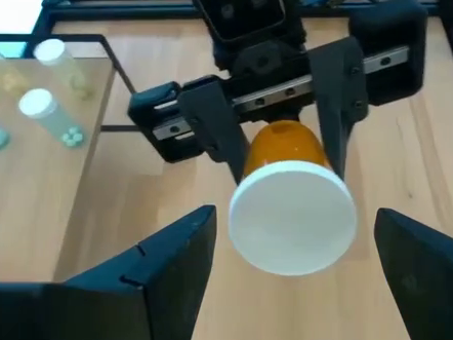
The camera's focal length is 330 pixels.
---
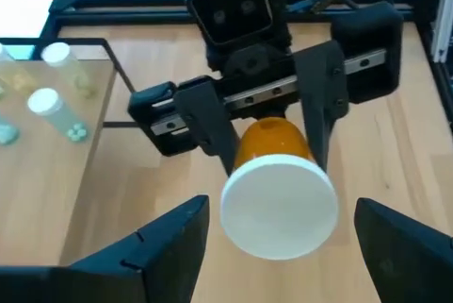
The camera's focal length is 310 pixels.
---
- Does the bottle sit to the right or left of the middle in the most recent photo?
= left
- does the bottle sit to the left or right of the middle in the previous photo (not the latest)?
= left
